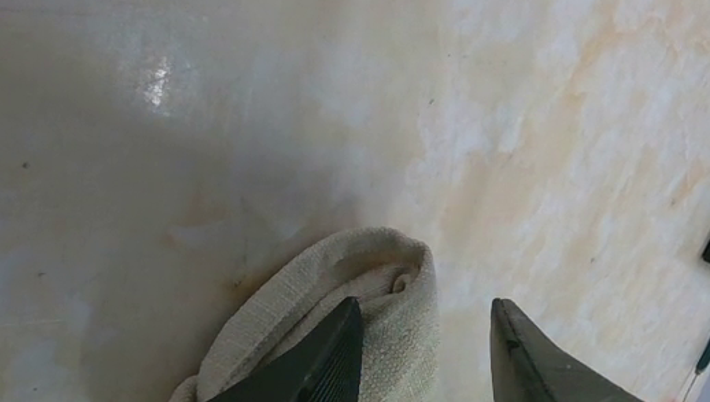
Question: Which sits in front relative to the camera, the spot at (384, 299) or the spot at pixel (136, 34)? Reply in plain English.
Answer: Between the spot at (384, 299) and the spot at pixel (136, 34), the one that comes first in depth is the spot at pixel (136, 34).

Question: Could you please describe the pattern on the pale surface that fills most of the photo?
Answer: Mottled, marble-like patches

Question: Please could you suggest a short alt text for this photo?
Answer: Gripper over a folded beige cloth

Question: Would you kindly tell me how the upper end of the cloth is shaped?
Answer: It is folded over into a rounded, curving end.

